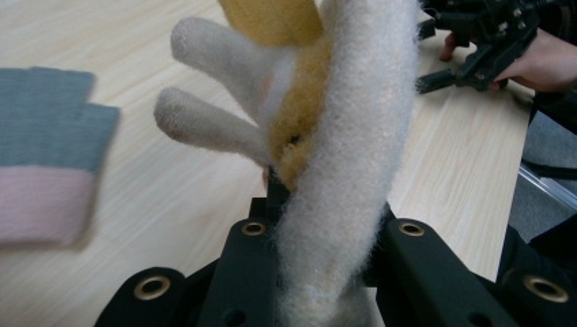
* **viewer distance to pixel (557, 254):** 46 cm.
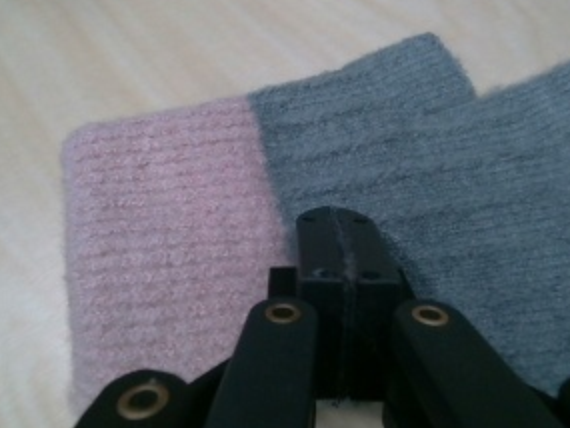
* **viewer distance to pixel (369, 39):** 15 cm.
